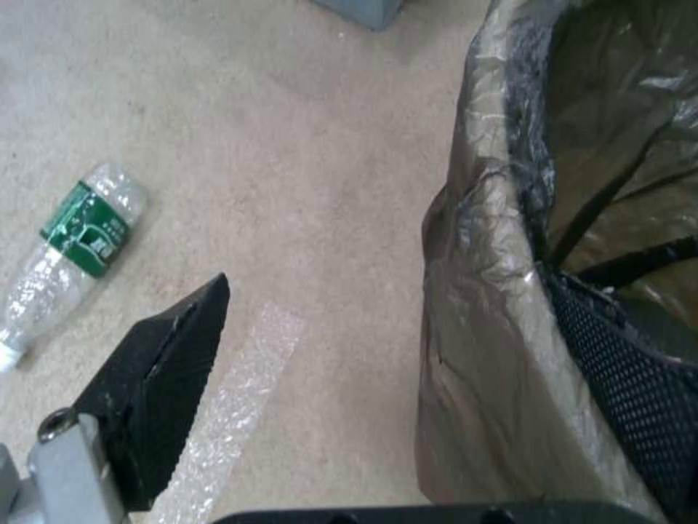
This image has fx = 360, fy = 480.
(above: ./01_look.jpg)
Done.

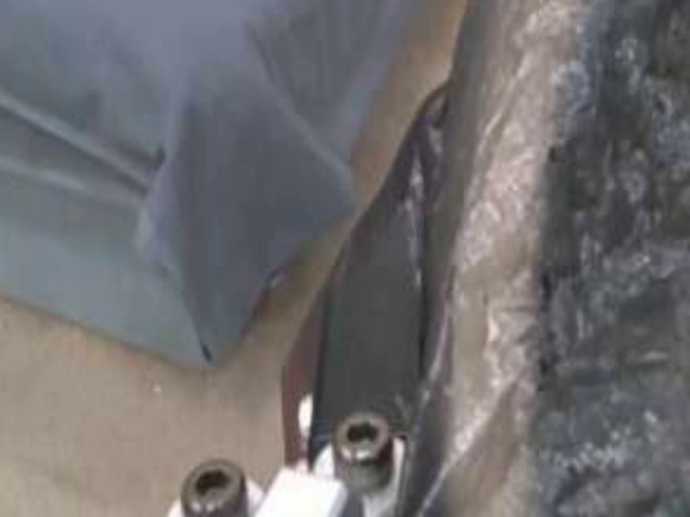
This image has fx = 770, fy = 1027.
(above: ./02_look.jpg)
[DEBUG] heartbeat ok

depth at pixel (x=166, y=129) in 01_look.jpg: 469 mm.
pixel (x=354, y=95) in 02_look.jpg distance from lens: 811 mm.
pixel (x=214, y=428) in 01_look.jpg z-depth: 344 mm.
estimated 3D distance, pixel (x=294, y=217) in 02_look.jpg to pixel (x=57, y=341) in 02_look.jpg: 303 mm.
